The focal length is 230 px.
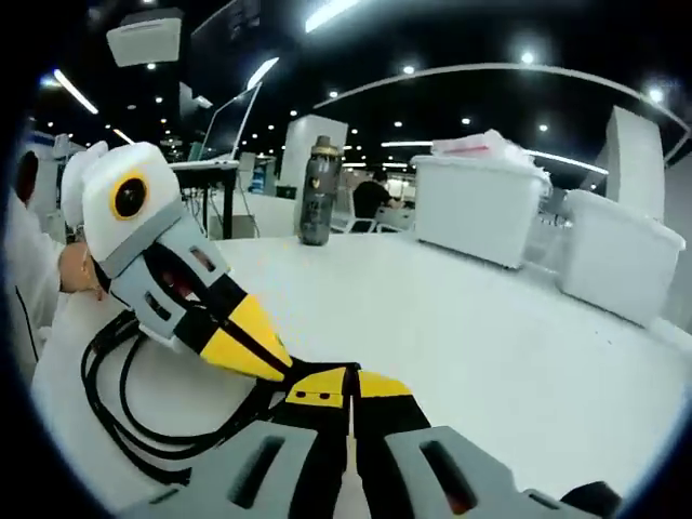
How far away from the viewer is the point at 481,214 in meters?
0.544

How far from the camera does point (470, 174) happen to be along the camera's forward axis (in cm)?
53.3

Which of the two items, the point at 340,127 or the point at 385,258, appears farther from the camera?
the point at 340,127

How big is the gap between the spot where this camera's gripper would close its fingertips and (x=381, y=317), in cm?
11.1

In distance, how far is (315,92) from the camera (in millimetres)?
3353

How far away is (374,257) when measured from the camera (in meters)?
0.465

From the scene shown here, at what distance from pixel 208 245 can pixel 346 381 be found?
119mm

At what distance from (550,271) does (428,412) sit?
799mm

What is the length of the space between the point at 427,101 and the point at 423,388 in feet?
14.417

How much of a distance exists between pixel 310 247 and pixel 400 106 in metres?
4.384

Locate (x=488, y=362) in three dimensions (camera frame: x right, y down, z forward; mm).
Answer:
(118, 93, 168)

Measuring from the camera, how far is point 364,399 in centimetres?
7.8

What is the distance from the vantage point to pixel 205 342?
0.098 m

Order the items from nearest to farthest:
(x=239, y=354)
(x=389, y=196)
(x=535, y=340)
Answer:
(x=239, y=354) → (x=535, y=340) → (x=389, y=196)

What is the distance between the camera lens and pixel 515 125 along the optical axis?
2.898m

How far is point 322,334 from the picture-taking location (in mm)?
194

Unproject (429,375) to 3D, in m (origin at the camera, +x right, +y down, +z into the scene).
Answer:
(0.055, 0.089, 0.154)

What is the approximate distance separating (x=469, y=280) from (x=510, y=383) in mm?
280

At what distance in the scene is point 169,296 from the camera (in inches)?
3.93

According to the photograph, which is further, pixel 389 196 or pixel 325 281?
pixel 389 196

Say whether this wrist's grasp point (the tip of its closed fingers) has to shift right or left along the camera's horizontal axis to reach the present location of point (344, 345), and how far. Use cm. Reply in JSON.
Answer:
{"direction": "left", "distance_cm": 2.3}

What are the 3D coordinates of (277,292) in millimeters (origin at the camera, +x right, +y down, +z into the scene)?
(-96, 38, 259)

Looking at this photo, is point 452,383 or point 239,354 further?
point 452,383

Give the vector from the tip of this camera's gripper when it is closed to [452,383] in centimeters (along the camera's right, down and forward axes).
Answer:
(6.0, 3.8, 1.7)

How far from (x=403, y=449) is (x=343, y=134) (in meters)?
5.480

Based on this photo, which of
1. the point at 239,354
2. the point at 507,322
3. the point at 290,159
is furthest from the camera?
the point at 290,159

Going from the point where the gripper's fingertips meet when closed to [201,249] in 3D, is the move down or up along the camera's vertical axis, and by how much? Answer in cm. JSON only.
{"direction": "up", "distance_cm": 6.3}
